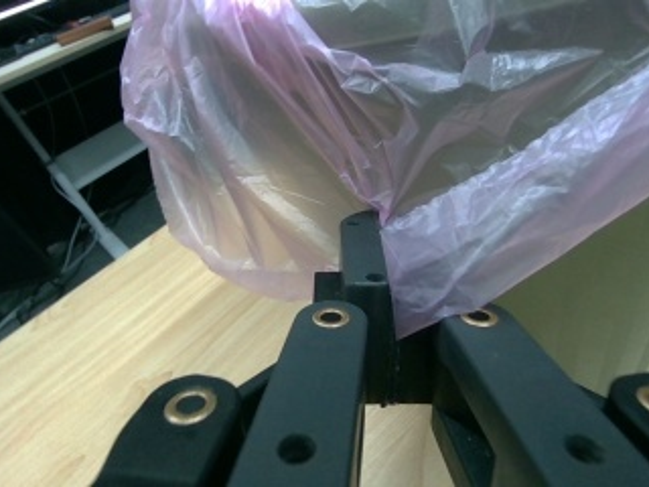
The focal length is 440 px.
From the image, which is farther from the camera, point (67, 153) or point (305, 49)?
point (67, 153)

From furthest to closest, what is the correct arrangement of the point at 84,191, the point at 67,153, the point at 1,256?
the point at 84,191, the point at 67,153, the point at 1,256

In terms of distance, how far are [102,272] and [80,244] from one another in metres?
1.653

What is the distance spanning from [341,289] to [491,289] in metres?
0.030

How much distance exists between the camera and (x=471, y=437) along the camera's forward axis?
73 millimetres

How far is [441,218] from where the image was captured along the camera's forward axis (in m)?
0.094

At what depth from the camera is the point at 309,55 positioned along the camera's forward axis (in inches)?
4.00

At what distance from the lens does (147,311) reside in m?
0.359

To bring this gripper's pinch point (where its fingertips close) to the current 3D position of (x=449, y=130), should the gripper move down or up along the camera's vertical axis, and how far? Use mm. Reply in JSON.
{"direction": "up", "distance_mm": 33}

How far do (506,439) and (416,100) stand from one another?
2.79 inches

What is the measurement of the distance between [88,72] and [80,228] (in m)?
0.624

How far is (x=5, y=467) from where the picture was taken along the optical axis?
27.9 cm

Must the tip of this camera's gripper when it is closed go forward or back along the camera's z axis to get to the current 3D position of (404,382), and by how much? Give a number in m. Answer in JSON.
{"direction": "back", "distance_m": 0.024}

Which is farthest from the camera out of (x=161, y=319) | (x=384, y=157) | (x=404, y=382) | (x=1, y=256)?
(x=1, y=256)

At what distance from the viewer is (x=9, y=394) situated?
0.332 meters

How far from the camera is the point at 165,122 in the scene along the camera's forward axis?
12.6 centimetres

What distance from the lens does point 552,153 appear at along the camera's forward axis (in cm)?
8.7

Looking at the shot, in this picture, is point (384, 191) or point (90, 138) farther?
point (90, 138)

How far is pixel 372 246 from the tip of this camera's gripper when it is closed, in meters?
0.019

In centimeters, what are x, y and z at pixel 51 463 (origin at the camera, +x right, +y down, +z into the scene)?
(-16.4, 13.3, 27.1)

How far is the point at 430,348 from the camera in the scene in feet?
0.281

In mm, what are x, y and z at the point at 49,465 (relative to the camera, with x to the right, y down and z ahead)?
(-165, 134, 269)

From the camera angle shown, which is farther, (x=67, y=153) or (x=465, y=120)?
(x=67, y=153)

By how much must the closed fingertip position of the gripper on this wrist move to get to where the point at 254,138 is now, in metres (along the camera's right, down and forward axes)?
(-0.034, -0.037, 0.011)

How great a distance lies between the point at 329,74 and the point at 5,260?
1.738 m

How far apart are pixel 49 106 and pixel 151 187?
1.776ft

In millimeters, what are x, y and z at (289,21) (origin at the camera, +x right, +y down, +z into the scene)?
(-8, -50, 100)
